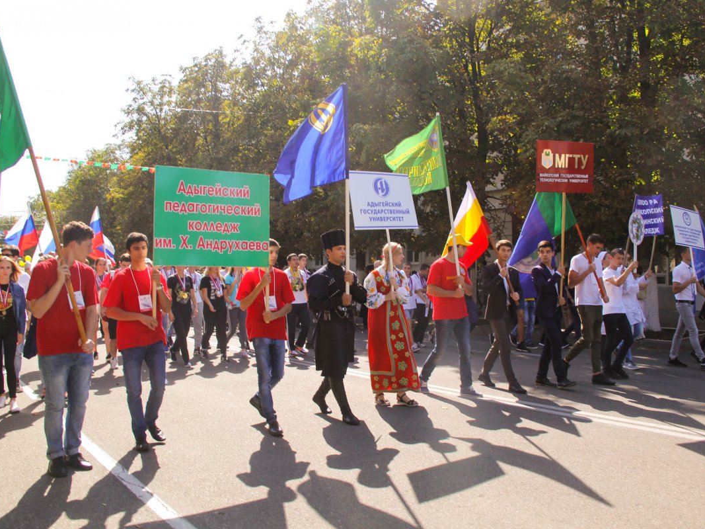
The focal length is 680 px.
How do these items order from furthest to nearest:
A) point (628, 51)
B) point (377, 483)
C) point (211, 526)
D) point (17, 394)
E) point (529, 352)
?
1. point (628, 51)
2. point (529, 352)
3. point (17, 394)
4. point (377, 483)
5. point (211, 526)

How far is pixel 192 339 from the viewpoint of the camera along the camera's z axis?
14.9 metres

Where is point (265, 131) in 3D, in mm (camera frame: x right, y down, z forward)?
(-3541, -5414, 27714)

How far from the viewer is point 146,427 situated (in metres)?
5.99

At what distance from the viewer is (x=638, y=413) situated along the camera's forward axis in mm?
7062

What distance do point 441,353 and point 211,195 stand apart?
139 inches

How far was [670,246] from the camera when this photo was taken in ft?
55.7

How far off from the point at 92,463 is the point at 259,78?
2607 centimetres

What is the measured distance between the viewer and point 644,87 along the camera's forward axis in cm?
1553

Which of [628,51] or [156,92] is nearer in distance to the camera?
[628,51]

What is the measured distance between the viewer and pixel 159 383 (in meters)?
5.95

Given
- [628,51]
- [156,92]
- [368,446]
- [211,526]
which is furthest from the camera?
[156,92]

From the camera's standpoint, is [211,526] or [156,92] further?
[156,92]

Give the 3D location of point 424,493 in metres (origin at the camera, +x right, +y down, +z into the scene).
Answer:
(0.50, 1.58, 4.67)

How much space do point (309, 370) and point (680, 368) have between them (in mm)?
5863

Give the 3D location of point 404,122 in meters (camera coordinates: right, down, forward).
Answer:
(1.41, -3.88, 18.50)

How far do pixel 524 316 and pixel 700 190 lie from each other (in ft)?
15.8

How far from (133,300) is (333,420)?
2.42m

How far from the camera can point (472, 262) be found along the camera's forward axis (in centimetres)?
904

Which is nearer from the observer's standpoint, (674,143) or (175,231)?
(175,231)

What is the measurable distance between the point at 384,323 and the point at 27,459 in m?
3.61

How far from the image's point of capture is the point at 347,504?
14.7 feet

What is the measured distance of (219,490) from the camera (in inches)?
187
